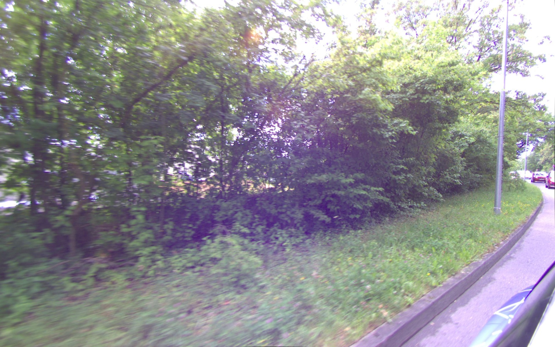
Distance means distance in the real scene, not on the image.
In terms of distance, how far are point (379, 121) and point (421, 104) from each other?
2.05 metres

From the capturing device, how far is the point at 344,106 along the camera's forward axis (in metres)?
6.25

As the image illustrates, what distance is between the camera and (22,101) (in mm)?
3499

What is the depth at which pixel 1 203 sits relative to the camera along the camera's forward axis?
4.60m

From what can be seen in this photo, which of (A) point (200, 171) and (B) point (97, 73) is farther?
(A) point (200, 171)

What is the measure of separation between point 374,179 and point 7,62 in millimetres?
6613

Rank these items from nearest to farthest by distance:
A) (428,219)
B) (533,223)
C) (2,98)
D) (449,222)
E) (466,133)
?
(2,98) < (449,222) < (428,219) < (533,223) < (466,133)

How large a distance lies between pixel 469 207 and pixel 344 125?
5.91 meters

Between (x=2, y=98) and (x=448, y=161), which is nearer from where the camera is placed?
(x=2, y=98)

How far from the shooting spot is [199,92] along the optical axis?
12.7 ft

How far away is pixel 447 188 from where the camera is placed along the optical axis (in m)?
14.2

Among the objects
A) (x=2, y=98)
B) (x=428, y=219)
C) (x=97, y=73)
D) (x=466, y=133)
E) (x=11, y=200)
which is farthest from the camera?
(x=466, y=133)

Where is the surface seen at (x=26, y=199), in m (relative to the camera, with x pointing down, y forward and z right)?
(0.35, 3.60, -3.11)

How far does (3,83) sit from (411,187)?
33.7 feet

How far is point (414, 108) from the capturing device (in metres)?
6.84

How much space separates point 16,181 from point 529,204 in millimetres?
13711

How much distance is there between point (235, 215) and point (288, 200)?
253 centimetres

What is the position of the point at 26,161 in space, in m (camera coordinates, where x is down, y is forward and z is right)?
(-0.10, 3.72, -3.20)

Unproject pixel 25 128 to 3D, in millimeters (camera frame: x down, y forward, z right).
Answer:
(-460, 3268, -2834)

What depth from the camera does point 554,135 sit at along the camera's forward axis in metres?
38.3

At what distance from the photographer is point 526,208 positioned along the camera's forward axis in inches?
355

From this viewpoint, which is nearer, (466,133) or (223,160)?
(223,160)

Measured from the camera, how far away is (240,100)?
5015 millimetres
